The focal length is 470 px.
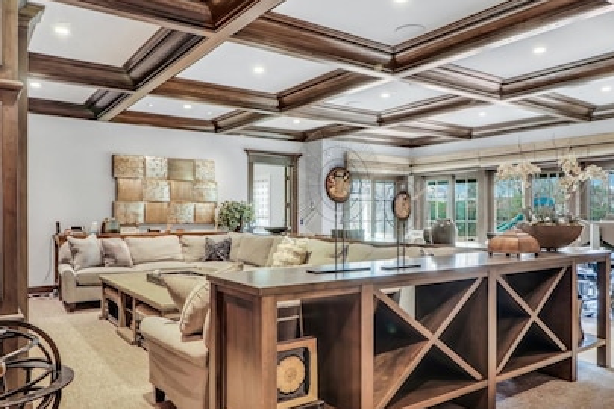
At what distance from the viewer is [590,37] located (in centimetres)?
412

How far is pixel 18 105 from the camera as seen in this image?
2754 millimetres

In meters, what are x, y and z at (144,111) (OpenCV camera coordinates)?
(-2.48, -1.44, 7.53)

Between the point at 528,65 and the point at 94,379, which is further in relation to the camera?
the point at 528,65

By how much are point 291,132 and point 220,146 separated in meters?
1.38

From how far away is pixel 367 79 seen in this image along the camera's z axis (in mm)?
5145

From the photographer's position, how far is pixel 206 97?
607 centimetres

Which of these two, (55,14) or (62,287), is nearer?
(55,14)

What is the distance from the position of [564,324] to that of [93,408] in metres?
3.11

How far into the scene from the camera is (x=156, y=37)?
450cm

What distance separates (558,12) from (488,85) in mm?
2177

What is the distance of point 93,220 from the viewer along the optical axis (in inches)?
292

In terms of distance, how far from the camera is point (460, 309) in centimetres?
267

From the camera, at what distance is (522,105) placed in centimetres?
597

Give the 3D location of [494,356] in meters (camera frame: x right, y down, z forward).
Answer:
(1.09, 0.88, 2.66)

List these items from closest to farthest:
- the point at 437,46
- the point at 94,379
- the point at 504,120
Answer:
the point at 94,379 < the point at 437,46 < the point at 504,120

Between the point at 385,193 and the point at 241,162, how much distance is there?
10.6 ft

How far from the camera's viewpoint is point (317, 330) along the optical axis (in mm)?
2404

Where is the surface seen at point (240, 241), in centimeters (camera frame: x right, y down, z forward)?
(-97, 55, 706)

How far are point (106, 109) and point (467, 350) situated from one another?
5.98 meters

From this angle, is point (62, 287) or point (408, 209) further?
point (62, 287)

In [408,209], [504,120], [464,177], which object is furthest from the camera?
[464,177]

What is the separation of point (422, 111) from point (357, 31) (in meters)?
3.02
